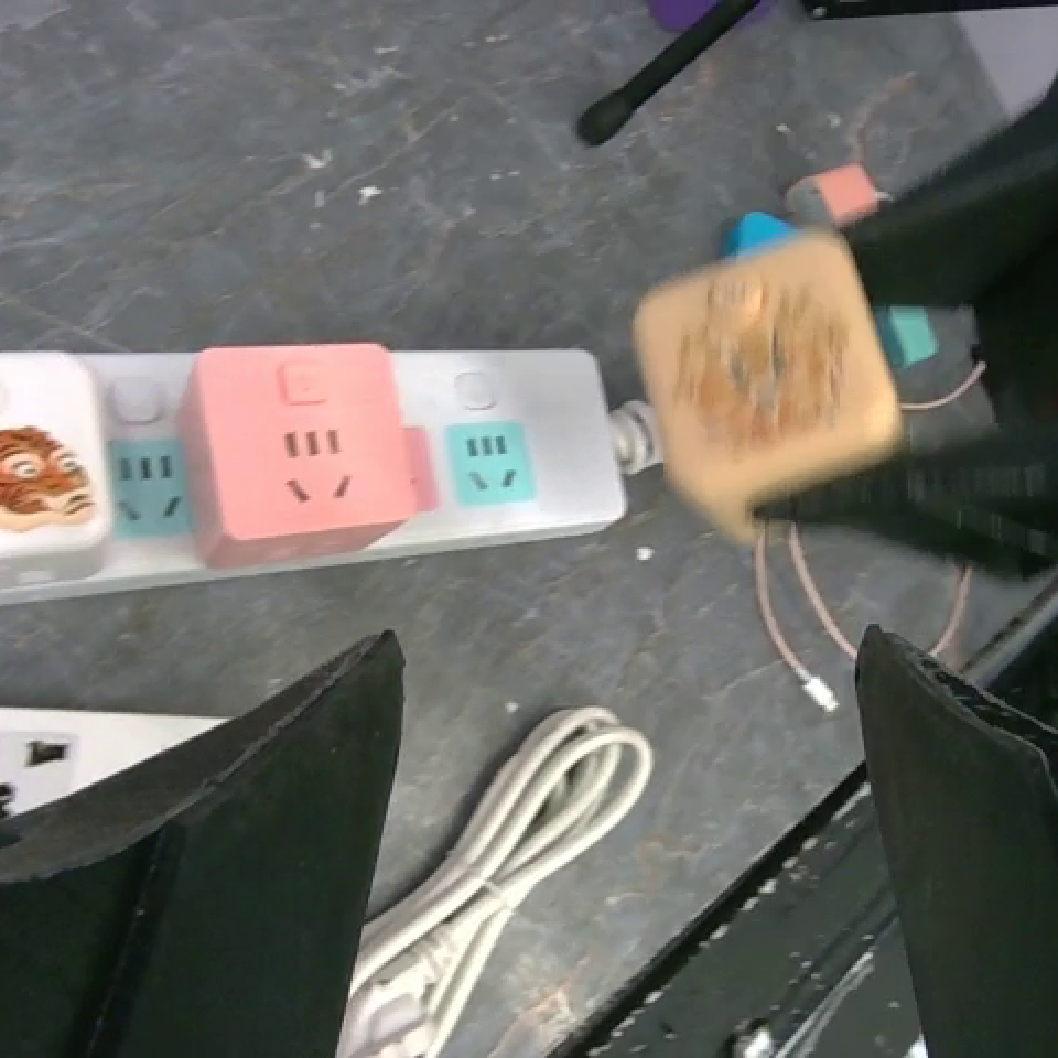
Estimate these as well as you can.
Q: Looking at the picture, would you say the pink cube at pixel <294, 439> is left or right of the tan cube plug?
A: left
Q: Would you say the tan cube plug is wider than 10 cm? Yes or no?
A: no
